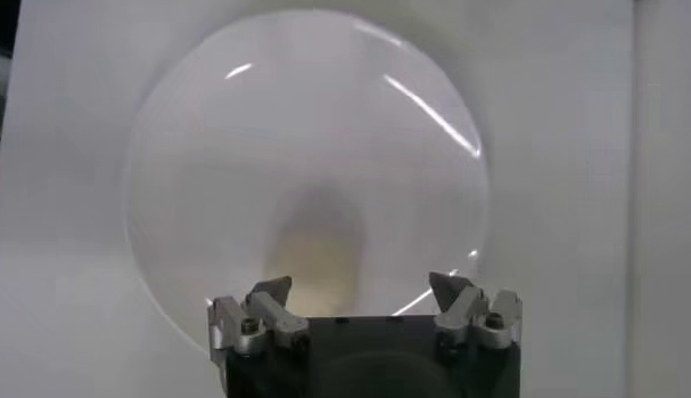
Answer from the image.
dist the spot at x=625, y=211 to the spot at x=403, y=6? Measure in mm. A rough figure will do. Tell me briefly.
approx 308 mm
Is the spot at x=359, y=40 nearer than 100 mm to the camera or not? True or false?
False
Need depth of the spot at x=8, y=336 from the camera. Measure in mm. A rough figure will do. Answer in a sentence.
It's roughly 318 mm from the lens.
